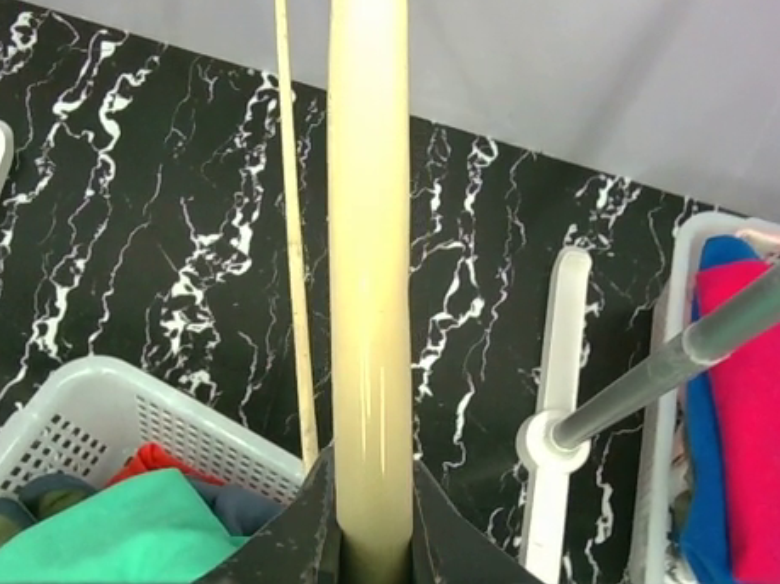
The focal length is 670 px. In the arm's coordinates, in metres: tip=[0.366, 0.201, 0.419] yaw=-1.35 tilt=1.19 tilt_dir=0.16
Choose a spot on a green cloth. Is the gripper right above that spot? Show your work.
Green cloth: pixel (146, 532)
Going straight down, the gripper lands at: (377, 474)
Gap right in the image ≈ -0.101 m
Gap up in the image ≈ 0.011 m (as if seen from straight overhead; perspective puts the point's pixel below the landing spot)
Image right, in the arm's axes = (cos(yaw), sin(yaw)) = (cos(-1.35), sin(-1.35)) = (0.219, -0.976)
Image up, in the arm's axes = (-sin(yaw), cos(yaw)) = (0.976, 0.219)
Move = gap right × image right + gap up × image up = -0.101 × (0.219, -0.976) + 0.011 × (0.976, 0.219) = (-0.011, 0.101) m
New position = tip + move = (0.366, 0.201) + (-0.011, 0.101) = (0.355, 0.302) m
Length of the move = √((-0.011)² + 0.101²) = 0.102 m
Lined up (within 0.02 m)? 0.102 ≥ 0.02, so no
